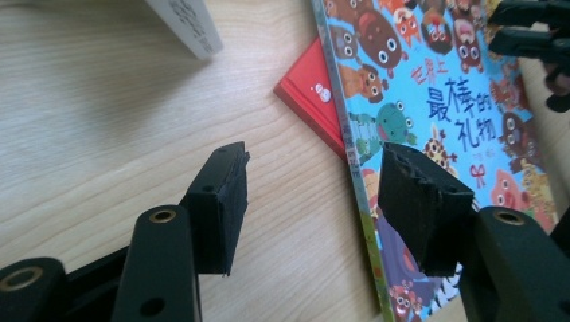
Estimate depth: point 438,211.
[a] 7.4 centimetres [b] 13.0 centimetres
[a]
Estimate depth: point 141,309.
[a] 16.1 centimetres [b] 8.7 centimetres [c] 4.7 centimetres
[c]
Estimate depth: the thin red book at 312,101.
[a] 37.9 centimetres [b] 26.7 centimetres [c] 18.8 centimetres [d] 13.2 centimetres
[c]
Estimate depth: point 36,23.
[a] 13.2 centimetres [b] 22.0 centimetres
[a]
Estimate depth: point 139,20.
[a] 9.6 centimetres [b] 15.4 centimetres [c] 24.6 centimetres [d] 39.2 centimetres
[b]
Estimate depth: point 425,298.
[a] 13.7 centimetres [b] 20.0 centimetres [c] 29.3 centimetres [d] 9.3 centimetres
[b]
